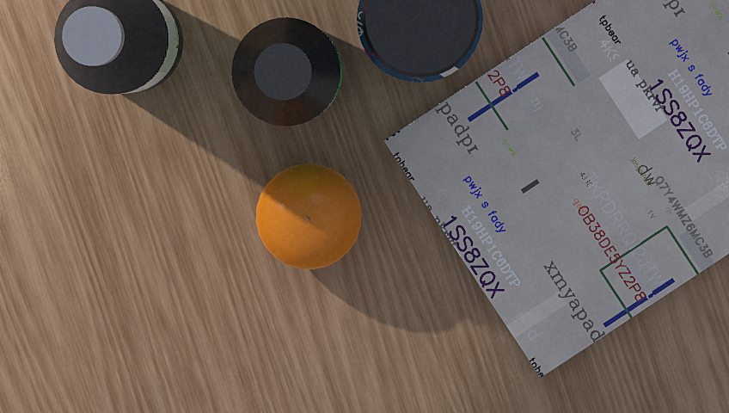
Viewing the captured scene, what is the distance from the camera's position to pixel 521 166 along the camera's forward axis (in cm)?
156.7

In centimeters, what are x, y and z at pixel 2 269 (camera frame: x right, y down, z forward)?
(-21.5, 3.7, 158.1)

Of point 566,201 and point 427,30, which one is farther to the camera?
point 566,201

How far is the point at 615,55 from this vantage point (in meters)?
1.56

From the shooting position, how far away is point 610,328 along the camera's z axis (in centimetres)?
157.2

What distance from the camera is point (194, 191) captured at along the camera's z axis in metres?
1.58

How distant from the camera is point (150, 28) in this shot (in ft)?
4.65

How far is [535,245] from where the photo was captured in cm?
156.9

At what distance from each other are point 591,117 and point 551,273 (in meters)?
0.09

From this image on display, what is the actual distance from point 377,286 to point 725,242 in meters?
0.21

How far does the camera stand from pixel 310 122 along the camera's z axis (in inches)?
62.04

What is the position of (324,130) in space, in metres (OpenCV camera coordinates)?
(-0.024, -0.045, 1.576)

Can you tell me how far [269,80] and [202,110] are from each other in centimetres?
18.4

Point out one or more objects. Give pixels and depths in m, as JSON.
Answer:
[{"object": "bottle", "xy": [118, 44], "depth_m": 1.343}]

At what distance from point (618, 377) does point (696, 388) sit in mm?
47

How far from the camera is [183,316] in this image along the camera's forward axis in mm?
1582

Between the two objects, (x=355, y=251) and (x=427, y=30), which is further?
(x=355, y=251)

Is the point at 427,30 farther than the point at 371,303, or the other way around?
the point at 371,303
